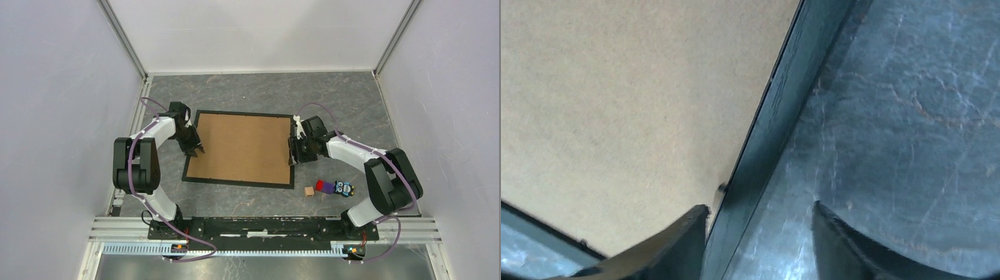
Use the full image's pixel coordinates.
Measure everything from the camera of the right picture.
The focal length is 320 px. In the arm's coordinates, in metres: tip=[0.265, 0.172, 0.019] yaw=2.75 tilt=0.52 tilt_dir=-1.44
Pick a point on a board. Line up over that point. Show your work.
Board: at (598, 107)
Where the gripper would land: (767, 196)
Offset right in the image ~ -0.080 m
Offset up in the image ~ 0.044 m
Image right, in the arm's axes = (cos(yaw), sin(yaw)) = (cos(2.75), sin(2.75)) = (-0.924, 0.382)
Image up, in the arm's axes = (-sin(yaw), cos(yaw)) = (-0.382, -0.924)
Move = offset right * image right + offset up * image up = -0.080 * (-0.924, 0.382) + 0.044 * (-0.382, -0.924) = (0.057, -0.071) m
New position = tip + move = (0.265, 0.172) + (0.057, -0.071) = (0.322, 0.101) m
Distance to move = sqrt(0.057**2 + (-0.071)**2) = 0.091 m
Already lined up (within 0.02 m)? 0.091 >= 0.02, so no
